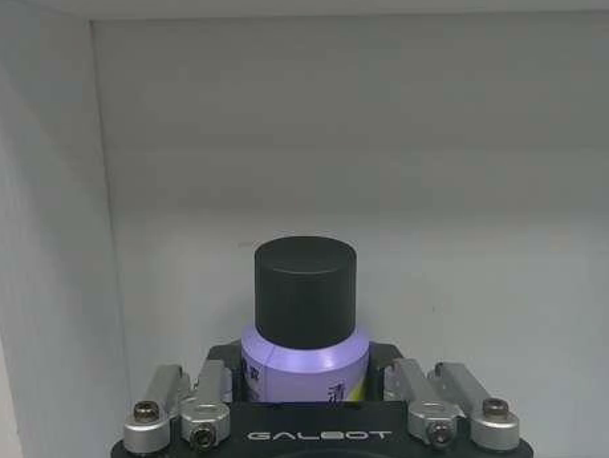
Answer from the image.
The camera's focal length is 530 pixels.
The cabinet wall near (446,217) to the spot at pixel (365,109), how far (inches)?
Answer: Approx. 2.2in.
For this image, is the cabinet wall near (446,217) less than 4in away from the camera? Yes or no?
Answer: No.
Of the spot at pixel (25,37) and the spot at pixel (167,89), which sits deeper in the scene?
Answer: The spot at pixel (167,89).
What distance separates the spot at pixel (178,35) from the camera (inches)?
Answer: Approx. 8.0in.
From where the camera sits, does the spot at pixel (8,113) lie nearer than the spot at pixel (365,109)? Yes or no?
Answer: Yes.
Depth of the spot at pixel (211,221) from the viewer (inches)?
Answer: Approx. 8.7in.
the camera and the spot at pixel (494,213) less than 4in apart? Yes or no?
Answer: No.
